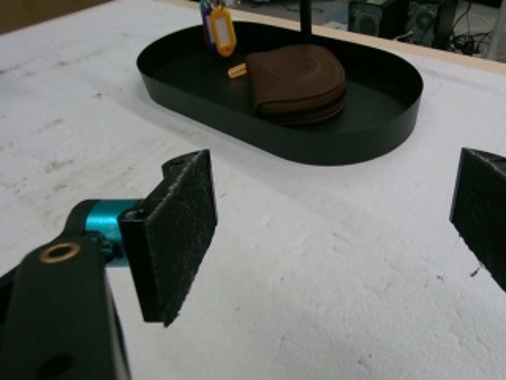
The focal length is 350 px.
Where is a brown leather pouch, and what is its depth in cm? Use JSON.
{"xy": [301, 84], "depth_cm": 29.0}
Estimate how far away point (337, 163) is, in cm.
25.5
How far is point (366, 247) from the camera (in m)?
0.20
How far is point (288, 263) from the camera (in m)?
0.20
